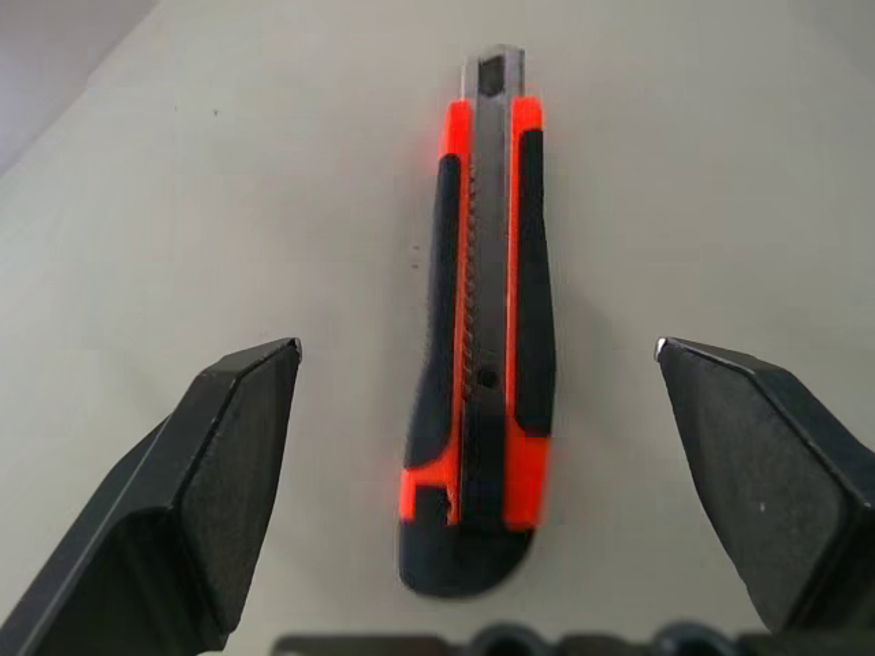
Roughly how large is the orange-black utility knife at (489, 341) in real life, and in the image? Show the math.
Physical size ≈ 13.5 cm
Opposite edges: (459, 597), (523, 56)
Size in pixels = √((523 − 459)² + (597 − 56)²) = 545 px
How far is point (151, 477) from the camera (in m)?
0.06
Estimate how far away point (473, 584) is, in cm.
11.9
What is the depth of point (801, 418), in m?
0.07
